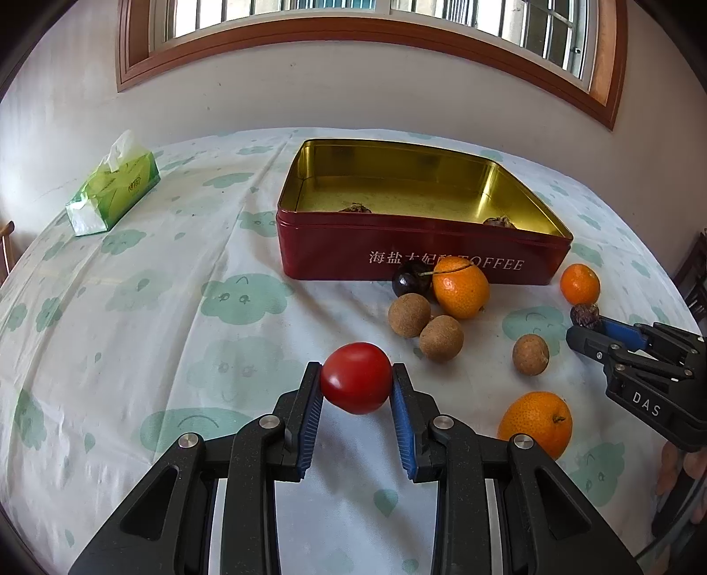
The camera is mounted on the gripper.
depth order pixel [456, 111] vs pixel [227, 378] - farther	pixel [456, 111]
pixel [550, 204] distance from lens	34 centimetres
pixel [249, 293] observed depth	17 centimetres
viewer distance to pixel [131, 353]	13 centimetres
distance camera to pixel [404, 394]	9 centimetres
